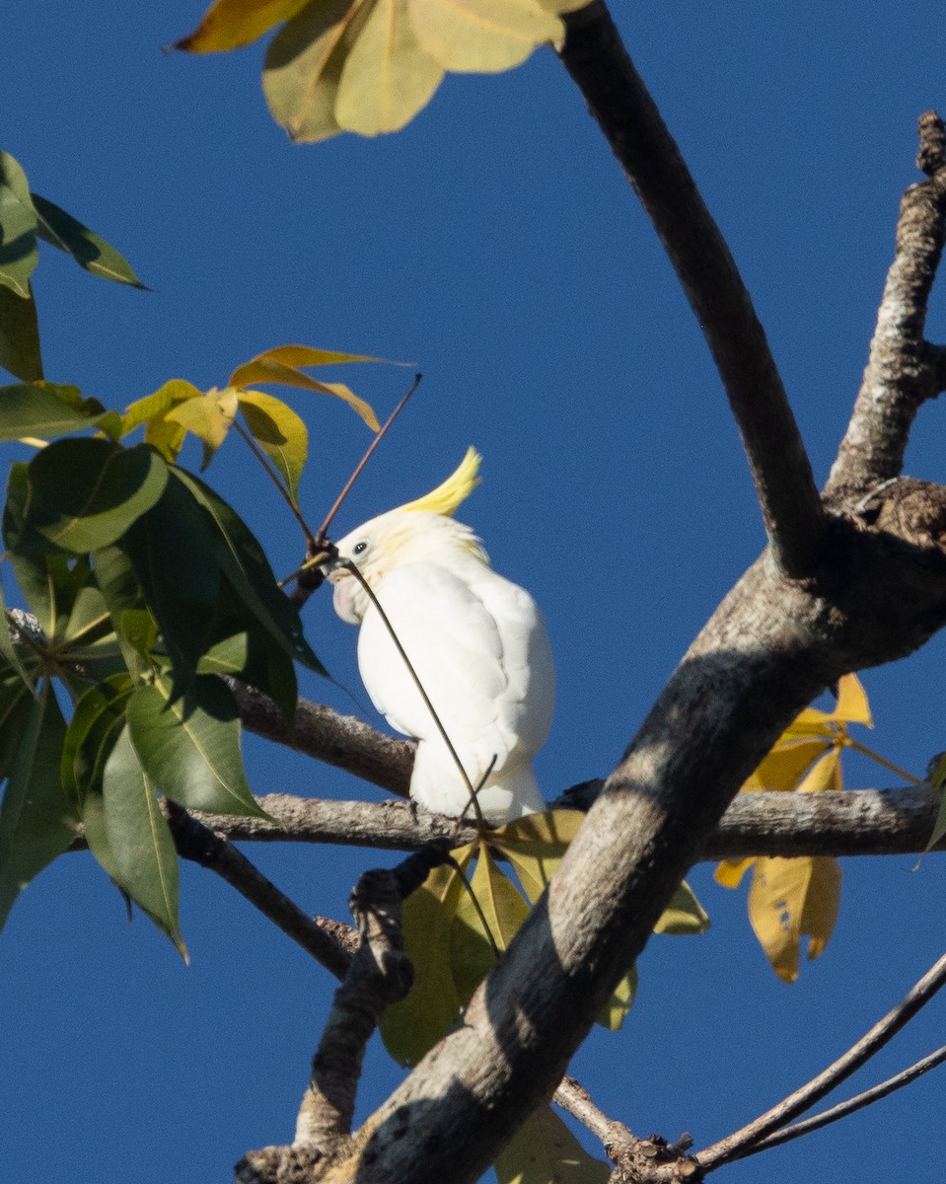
**Question:** hmm, the yellowing leaf cluster seen at (490, 925) or the green leaf seen at (140, 839), which one is actually larger
Answer in a sentence.
**Answer:** The larger object between the yellowing leaf cluster seen at (490, 925) and the green leaf seen at (140, 839) turns out to be the yellowing leaf cluster.

**Question:** If I'm looking through this camera, how far away is the green leaf seen at (140, 839)? Give it in metres. Answer in a sentence.
**Answer:** The green leaf seen at (140, 839) sits 1.2 m from the camera.

**Question:** How distant is the yellowing leaf cluster seen at (490, 925) from the tree branch seen at (723, 841)? Give it in metres. Answer in a sentence.
**Answer:** The direct distance between the tree branch seen at (723, 841) and the yellowing leaf cluster seen at (490, 925) works out to 0.3 m.

